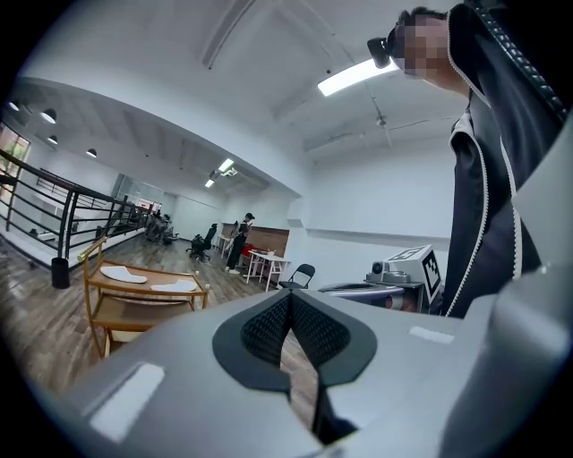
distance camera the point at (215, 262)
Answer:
146.8 in
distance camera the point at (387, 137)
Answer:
64.0 in
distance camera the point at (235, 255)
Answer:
133.1 in
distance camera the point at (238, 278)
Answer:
116.9 in
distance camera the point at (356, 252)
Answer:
78.0 in
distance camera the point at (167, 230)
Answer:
150.3 in
